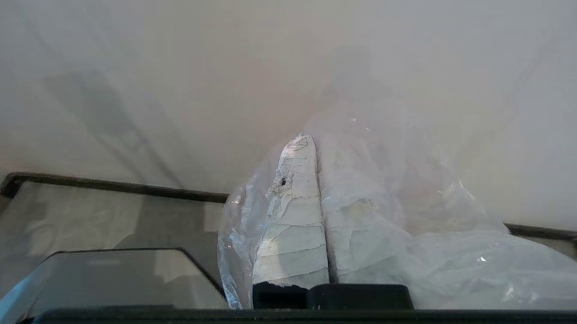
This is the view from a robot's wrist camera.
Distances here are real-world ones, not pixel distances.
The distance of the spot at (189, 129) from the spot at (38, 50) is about 25.1 centimeters.
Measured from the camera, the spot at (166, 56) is 41.5 centimeters away.
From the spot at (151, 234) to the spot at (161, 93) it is 49.0 centimeters.
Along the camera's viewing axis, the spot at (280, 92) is 44.9 centimeters out.
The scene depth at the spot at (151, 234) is 81.3 centimeters.
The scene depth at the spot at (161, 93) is 48.4 centimeters.
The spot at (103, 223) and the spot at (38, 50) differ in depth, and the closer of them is the spot at (38, 50).
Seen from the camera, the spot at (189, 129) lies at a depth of 56.6 centimeters.
